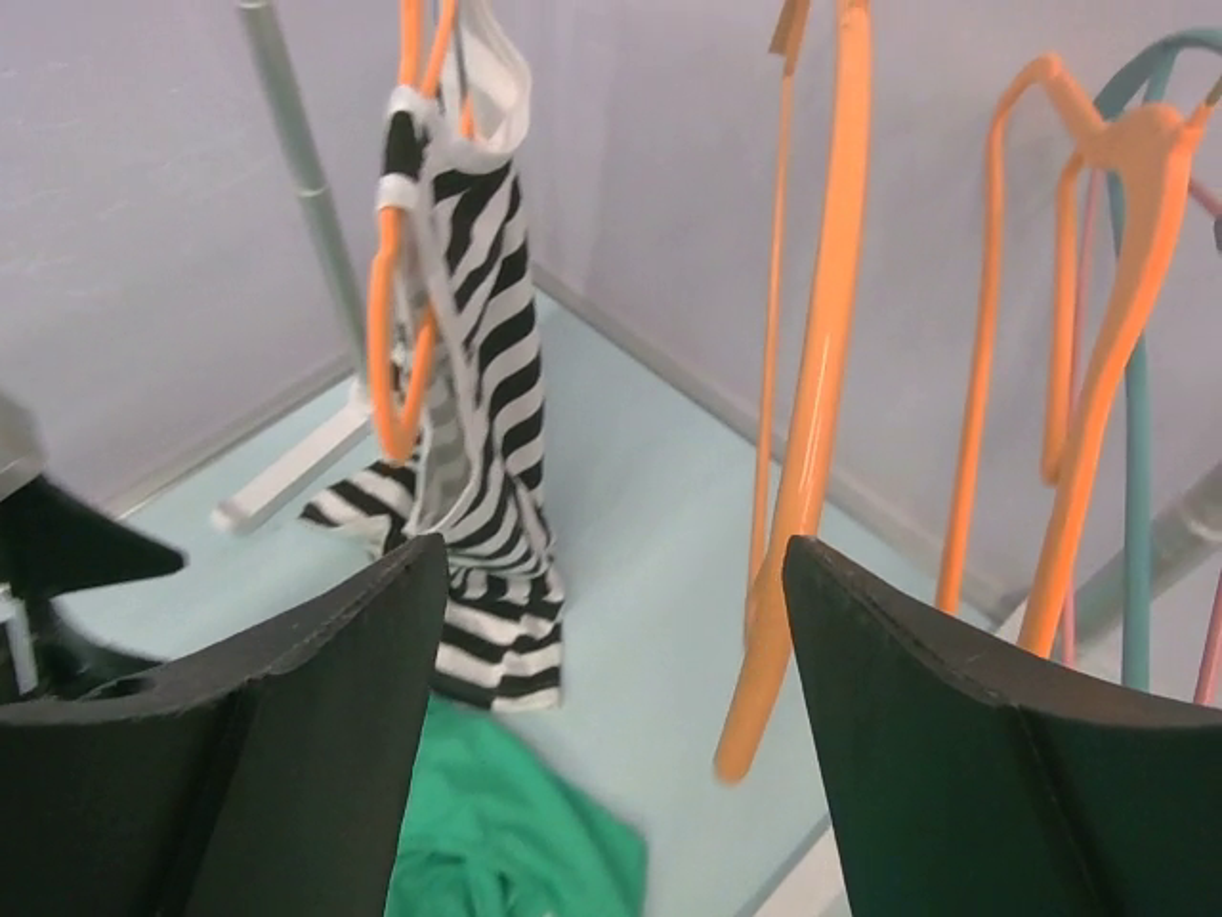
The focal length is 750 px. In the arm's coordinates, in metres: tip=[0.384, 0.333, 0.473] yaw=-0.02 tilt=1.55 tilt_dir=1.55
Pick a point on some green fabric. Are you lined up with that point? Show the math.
Green fabric: at (499, 839)
Going straight down, the gripper lands at: (608, 893)
Gap right in the image: about -0.076 m
Gap up in the image: about 0.032 m
Image right, in the arm's axes = (cos(yaw), sin(yaw)) = (cos(-0.02), sin(-0.02)) = (1.000, -0.020)
Image up, in the arm's axes = (-sin(yaw), cos(yaw)) = (0.020, 1.000)
Move = gap right * image right + gap up * image up = -0.076 * (1.000, -0.020) + 0.032 * (0.020, 1.000) = (-0.075, 0.034) m
New position = tip + move = (0.384, 0.333) + (-0.075, 0.034) = (0.309, 0.367) m
Length of the move = sqrt((-0.075)^2 + 0.034^2) = 0.082 m
Lined up (within 0.02 m)? 0.082 >= 0.02, so no
